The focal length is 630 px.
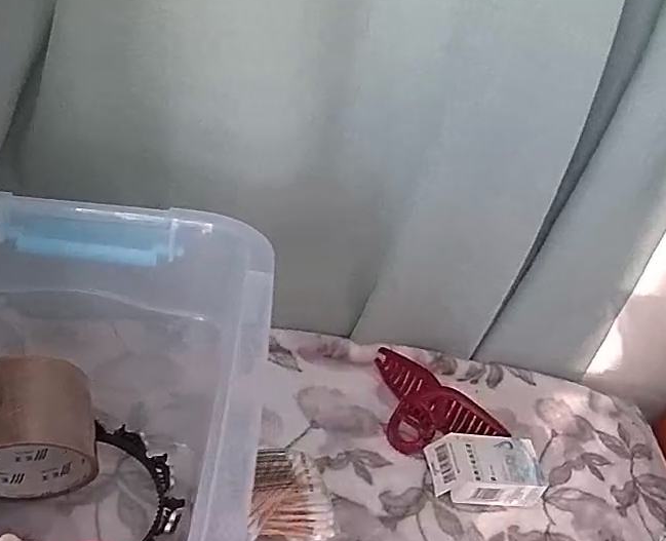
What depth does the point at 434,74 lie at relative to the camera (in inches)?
15.64

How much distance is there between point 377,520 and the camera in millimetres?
435

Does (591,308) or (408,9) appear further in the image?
(591,308)

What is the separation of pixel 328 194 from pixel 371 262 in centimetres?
6.7

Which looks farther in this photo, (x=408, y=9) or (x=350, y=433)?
(x=350, y=433)

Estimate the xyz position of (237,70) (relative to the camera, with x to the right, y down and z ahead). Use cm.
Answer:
(-5.2, -12.5, 37.7)

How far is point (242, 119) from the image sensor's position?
39.8cm

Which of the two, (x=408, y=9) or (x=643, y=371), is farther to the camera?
(x=643, y=371)

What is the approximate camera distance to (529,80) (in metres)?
0.378

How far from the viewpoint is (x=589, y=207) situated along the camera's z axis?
42.8 cm

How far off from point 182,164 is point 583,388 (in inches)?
16.24

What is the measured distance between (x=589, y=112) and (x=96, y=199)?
13.78 inches

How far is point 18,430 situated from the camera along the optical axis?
295mm

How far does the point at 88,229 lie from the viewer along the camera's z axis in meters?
0.357

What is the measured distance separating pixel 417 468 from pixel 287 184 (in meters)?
0.235

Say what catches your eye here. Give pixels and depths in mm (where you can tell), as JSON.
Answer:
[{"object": "clear container", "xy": [224, 432]}, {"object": "tape roll", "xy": [24, 427], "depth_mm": 297}]

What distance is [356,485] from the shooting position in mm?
454

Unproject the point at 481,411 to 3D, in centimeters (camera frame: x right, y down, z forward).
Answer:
(12.3, 10.5, 49.3)
